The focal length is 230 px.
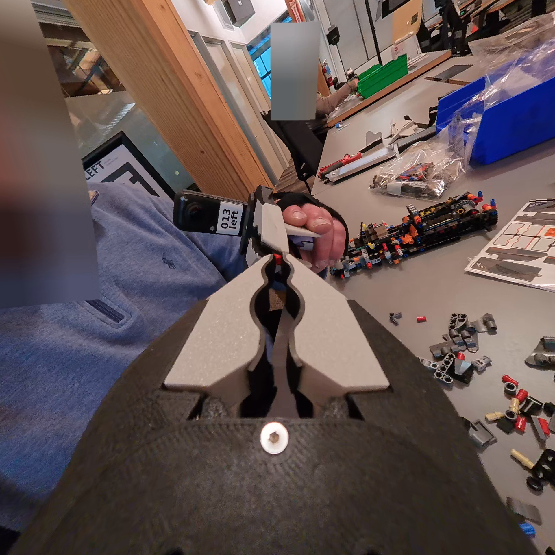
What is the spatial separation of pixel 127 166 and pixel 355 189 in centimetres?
71.4

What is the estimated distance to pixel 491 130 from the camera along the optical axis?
403 millimetres

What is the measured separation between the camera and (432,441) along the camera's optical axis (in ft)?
0.17

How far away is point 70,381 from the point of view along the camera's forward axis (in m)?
0.24

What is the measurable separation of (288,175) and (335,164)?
414.2cm

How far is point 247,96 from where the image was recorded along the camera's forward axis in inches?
180.43

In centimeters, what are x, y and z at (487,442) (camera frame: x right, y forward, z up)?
(16.8, 18.7, -13.3)

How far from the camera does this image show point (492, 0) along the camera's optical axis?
279.7cm

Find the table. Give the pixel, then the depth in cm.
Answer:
[390,285], 35.2 cm

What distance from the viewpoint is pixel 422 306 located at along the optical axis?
301mm

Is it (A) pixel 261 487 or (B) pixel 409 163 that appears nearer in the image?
(A) pixel 261 487

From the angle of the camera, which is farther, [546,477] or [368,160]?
[368,160]

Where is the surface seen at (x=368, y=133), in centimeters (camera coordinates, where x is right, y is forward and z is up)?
(33.7, 85.9, 53.1)

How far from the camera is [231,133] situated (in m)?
0.72

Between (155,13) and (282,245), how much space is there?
772 mm

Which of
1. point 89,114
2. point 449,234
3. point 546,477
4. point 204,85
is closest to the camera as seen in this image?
point 546,477

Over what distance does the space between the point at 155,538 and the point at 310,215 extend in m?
0.21

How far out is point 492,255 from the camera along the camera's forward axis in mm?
300
